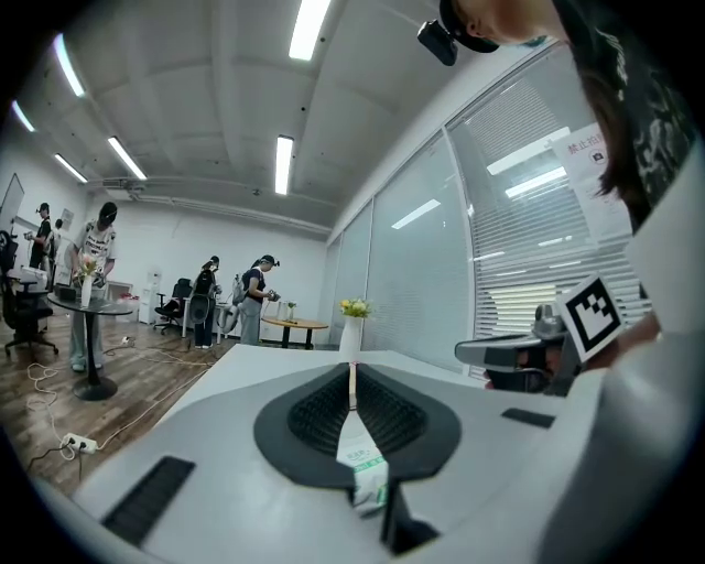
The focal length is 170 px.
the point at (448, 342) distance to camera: 77.4 centimeters
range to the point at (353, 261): 225.9 centimeters
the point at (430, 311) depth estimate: 93.8 centimeters
